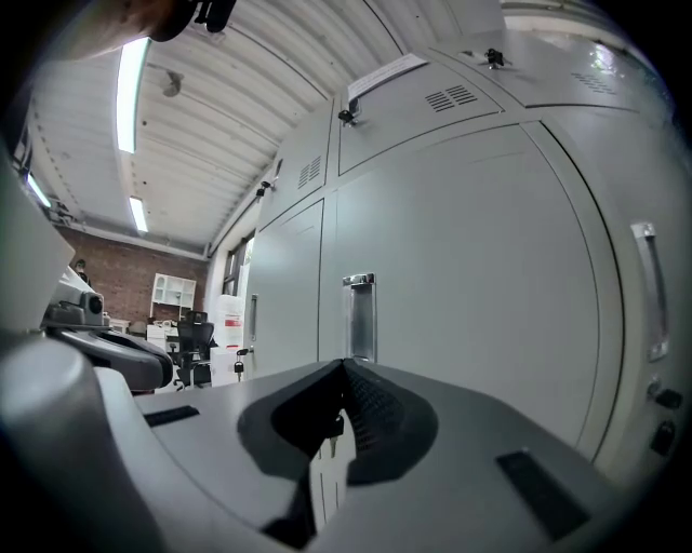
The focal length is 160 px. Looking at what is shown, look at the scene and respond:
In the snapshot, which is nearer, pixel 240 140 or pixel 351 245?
pixel 351 245

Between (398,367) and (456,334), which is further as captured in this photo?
(398,367)

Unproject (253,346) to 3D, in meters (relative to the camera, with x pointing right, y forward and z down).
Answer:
(-0.208, 0.327, 0.154)

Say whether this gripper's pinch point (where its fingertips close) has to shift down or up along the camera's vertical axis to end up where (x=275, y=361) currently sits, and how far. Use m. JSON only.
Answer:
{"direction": "down", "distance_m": 0.097}

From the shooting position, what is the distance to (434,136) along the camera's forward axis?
0.489ft

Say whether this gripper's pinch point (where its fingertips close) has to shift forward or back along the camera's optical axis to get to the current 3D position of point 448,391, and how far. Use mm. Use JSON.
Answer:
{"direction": "back", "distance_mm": 51}

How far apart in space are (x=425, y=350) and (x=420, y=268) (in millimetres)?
74

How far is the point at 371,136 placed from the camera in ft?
0.709

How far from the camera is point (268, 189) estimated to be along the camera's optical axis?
43.3cm

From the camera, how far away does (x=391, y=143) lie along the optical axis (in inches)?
7.39

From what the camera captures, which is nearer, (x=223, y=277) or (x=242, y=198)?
(x=242, y=198)

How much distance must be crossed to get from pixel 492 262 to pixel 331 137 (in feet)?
1.247

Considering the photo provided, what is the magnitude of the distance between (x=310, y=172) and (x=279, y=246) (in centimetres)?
17.1

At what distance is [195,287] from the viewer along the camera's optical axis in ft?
10.985

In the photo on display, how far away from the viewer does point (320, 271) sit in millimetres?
226

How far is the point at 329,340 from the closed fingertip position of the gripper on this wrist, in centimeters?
9.2

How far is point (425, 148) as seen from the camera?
156mm

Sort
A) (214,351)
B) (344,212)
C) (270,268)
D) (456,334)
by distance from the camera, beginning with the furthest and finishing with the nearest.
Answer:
1. (214,351)
2. (270,268)
3. (344,212)
4. (456,334)

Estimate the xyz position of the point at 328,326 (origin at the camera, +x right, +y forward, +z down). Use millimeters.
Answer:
(-21, 200, 61)

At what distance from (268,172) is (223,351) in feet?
6.269

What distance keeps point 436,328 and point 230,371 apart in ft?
5.156

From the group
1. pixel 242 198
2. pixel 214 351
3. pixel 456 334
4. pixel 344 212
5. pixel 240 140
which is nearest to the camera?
pixel 456 334

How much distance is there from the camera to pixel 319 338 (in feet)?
0.674

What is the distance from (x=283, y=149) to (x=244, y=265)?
277.2 centimetres

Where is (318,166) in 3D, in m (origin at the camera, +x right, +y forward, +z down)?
(-0.054, 0.291, -0.227)

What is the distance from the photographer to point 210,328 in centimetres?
183.9

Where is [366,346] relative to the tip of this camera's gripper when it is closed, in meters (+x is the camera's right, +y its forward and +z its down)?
(0.029, 0.057, 0.018)
